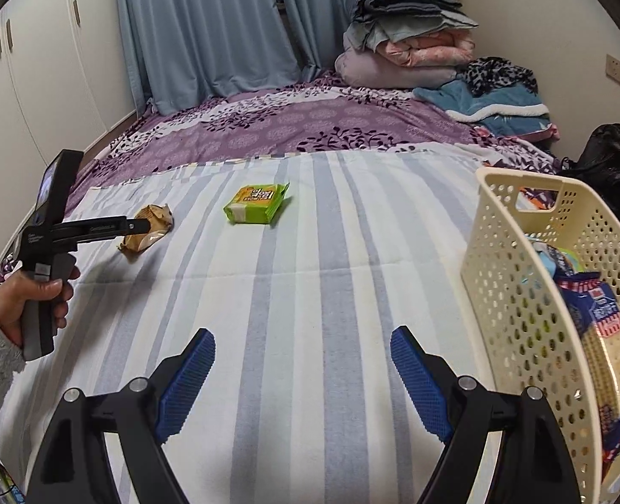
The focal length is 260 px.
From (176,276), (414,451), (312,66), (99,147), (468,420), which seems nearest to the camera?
(468,420)

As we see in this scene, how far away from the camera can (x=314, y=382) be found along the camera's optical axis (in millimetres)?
175

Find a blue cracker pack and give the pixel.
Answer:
(601,328)

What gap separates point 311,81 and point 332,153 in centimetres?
95.8

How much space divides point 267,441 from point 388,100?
1068mm

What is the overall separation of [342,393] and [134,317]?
22.6 cm

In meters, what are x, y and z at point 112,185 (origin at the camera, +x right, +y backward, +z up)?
(-0.653, -0.668, 0.229)

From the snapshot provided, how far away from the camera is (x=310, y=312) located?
0.22 meters

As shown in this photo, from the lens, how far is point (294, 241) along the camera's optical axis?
0.935ft

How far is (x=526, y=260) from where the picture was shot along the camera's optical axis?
0.12 metres

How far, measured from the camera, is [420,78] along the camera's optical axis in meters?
0.90

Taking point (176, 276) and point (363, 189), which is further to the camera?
point (363, 189)

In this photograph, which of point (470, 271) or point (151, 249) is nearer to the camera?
point (470, 271)

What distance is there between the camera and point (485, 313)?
0.571 ft

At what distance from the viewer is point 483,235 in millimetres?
171

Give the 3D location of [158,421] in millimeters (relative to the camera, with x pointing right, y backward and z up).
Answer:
(-44, -55, -50)

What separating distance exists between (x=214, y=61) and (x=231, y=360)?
1.45m

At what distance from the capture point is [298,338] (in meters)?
0.20
